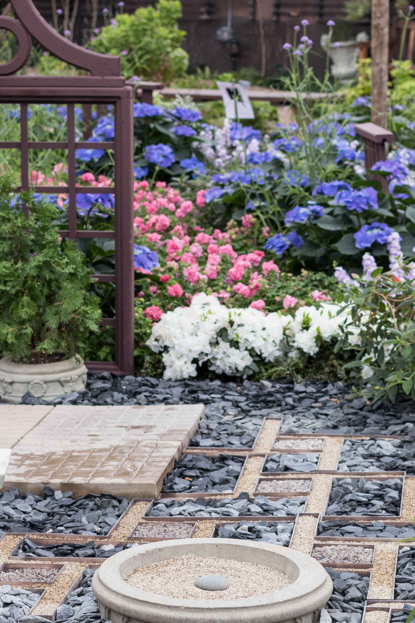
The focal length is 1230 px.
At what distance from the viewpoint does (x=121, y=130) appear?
5285 millimetres

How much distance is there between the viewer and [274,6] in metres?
17.7

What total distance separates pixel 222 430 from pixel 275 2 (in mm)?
13891

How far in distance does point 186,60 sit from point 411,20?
19.0ft

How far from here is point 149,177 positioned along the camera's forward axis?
7853 millimetres

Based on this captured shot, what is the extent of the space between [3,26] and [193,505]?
8.12ft

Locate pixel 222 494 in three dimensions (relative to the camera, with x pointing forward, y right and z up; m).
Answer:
(3.98, 0.05, -0.59)

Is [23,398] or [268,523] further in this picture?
[23,398]

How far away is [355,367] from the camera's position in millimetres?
5116

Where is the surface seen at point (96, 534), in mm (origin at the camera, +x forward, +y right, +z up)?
(3653, -330, -664)

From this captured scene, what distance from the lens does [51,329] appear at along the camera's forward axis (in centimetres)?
502

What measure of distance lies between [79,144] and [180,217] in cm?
149

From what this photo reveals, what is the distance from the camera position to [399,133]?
331 inches

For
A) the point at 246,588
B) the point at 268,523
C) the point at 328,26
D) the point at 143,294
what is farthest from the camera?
the point at 328,26

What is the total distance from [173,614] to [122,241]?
2.74 meters

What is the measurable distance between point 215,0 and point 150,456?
14.6m

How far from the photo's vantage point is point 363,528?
369 cm

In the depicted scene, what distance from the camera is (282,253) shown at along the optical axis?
21.4 feet

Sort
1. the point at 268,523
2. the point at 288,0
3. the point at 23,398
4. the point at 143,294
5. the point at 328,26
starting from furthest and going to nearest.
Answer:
the point at 288,0, the point at 328,26, the point at 143,294, the point at 23,398, the point at 268,523

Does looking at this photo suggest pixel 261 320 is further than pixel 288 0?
No

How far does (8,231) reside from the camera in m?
5.01

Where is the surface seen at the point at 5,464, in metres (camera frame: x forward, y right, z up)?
(2.49, -0.41, -0.31)

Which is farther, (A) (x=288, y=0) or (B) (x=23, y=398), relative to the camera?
(A) (x=288, y=0)
